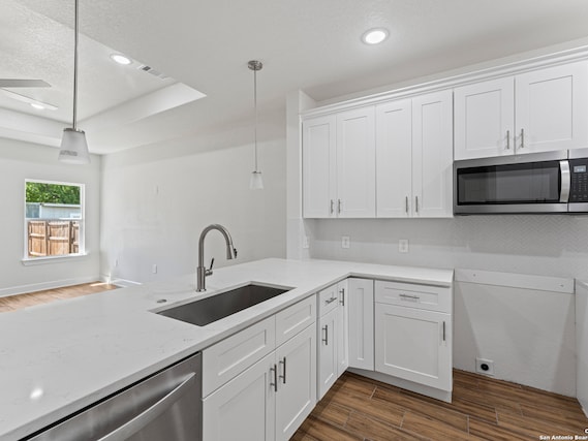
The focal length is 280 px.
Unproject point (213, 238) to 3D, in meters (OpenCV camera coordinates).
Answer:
(-1.16, 0.25, 4.02)

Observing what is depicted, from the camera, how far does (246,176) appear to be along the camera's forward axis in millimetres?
3780

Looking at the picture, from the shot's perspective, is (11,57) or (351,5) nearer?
(351,5)

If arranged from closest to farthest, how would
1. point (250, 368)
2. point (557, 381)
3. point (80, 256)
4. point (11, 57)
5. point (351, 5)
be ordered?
1. point (250, 368)
2. point (351, 5)
3. point (557, 381)
4. point (11, 57)
5. point (80, 256)

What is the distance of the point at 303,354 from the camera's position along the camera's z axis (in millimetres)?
1673

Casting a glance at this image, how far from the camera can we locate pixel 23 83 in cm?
251

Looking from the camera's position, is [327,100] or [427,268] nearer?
[427,268]

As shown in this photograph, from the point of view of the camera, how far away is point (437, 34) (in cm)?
202

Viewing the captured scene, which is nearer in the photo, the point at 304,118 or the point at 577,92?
the point at 577,92

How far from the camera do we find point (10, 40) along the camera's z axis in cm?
246

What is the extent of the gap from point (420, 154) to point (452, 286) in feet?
3.59

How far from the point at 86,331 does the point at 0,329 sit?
1.16 feet

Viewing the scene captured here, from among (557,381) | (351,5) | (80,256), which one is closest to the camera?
(351,5)

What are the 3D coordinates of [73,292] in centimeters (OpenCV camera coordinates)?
(-398, 131, 507)

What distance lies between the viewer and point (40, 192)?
5.18 metres

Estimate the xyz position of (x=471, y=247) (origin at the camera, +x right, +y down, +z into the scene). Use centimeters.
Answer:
(153, 23, 236)

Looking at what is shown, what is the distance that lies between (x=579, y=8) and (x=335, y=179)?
1974 millimetres

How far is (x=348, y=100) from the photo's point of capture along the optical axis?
8.76 ft

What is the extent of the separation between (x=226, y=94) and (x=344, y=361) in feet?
9.40

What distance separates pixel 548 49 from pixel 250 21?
7.27 feet

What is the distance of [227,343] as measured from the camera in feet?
3.69

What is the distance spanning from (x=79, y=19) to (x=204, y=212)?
268cm

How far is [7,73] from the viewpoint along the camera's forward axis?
3064 mm
